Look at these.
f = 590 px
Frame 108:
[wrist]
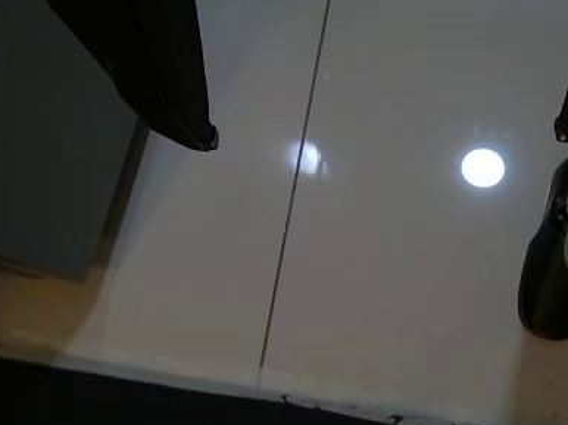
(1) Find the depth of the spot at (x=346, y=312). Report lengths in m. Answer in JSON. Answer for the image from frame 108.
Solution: {"value_m": 0.660}
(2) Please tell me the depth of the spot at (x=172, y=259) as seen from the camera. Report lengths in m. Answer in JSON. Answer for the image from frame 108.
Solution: {"value_m": 0.728}
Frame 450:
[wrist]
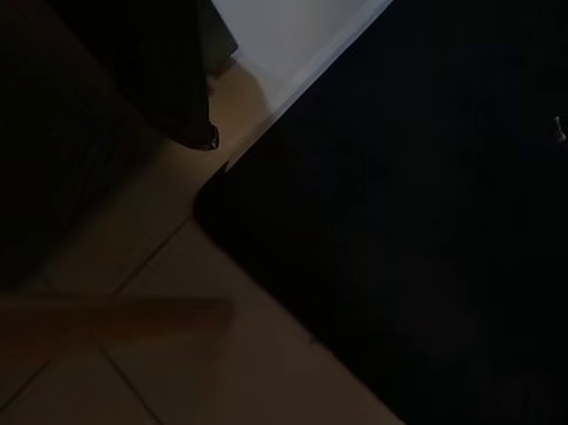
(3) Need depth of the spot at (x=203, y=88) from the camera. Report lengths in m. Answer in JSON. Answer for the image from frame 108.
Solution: {"value_m": 0.105}
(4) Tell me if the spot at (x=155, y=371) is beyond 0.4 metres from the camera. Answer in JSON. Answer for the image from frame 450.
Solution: {"value": true}
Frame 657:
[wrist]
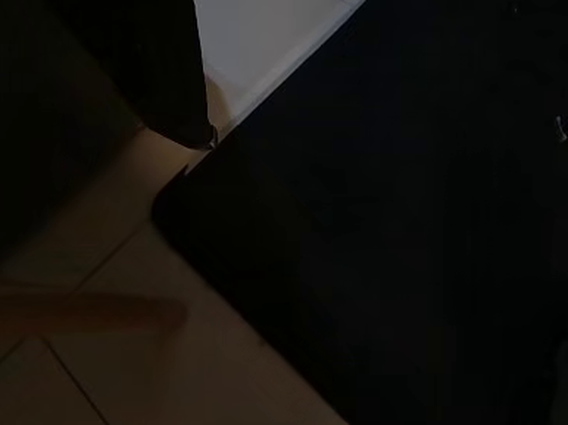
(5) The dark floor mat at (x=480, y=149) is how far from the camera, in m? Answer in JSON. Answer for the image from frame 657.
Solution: {"value_m": 0.665}
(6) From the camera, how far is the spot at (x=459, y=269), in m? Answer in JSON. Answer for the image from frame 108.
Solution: {"value_m": 0.640}
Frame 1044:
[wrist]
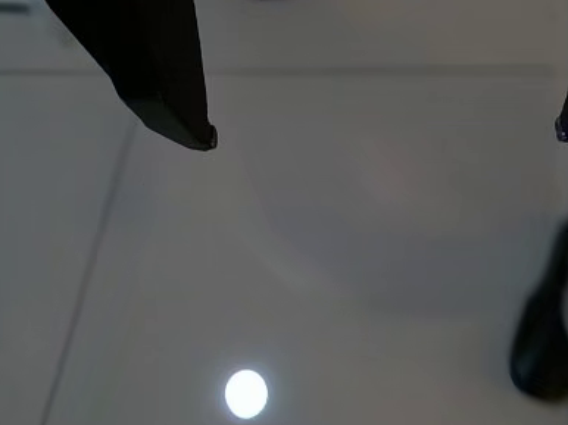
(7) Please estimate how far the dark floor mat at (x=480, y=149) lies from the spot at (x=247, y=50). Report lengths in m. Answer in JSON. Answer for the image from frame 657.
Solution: {"value_m": 0.349}
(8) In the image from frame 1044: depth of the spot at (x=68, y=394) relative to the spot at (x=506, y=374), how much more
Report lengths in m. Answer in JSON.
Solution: {"value_m": 0.116}
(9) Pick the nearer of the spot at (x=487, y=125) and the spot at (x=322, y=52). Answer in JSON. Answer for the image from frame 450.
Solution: {"value": "spot at (x=487, y=125)"}
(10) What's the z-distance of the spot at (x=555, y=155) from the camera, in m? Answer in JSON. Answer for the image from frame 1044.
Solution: {"value_m": 0.635}
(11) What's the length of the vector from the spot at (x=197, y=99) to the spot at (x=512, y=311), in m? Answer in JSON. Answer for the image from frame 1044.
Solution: {"value_m": 0.539}
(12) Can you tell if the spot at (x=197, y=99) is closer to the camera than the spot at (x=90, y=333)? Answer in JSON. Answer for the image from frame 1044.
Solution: {"value": true}
